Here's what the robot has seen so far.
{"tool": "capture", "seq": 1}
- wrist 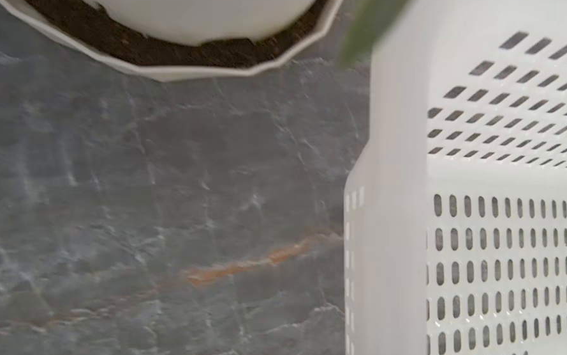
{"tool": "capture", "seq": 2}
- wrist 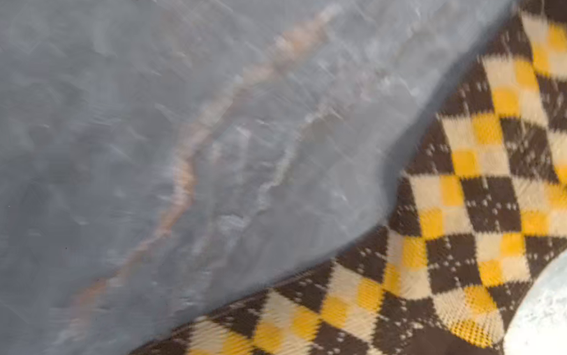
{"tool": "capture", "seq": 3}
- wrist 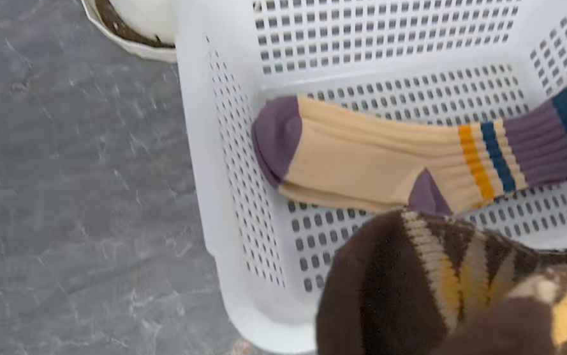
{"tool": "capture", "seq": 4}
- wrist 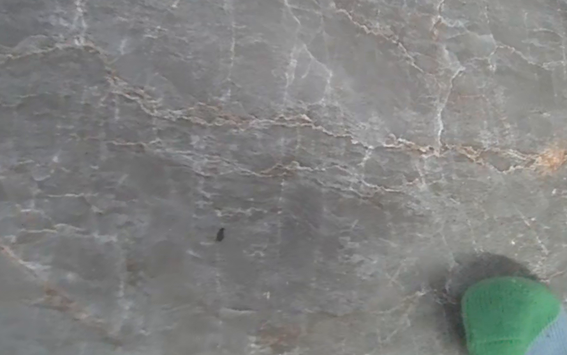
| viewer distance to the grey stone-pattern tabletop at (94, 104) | 18.1 centimetres. |
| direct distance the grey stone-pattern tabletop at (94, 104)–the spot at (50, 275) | 5.9 centimetres. |
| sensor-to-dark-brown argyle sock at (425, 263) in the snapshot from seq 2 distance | 17.5 centimetres. |
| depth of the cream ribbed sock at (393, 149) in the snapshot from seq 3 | 36.8 centimetres. |
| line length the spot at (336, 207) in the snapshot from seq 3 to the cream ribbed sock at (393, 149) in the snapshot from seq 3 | 7.0 centimetres. |
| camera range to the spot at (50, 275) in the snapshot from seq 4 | 16.7 centimetres. |
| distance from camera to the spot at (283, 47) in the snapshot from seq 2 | 20.1 centimetres. |
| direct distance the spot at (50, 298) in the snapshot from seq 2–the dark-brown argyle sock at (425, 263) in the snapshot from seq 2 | 16.3 centimetres. |
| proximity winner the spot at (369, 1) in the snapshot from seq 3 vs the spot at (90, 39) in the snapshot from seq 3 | The spot at (369, 1) in the snapshot from seq 3. |
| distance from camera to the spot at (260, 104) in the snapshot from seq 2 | 20.1 centimetres. |
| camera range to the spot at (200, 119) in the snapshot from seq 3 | 28.9 centimetres. |
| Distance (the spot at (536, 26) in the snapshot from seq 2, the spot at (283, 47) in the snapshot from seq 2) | 11.3 centimetres. |
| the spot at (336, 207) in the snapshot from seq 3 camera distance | 36.6 centimetres. |
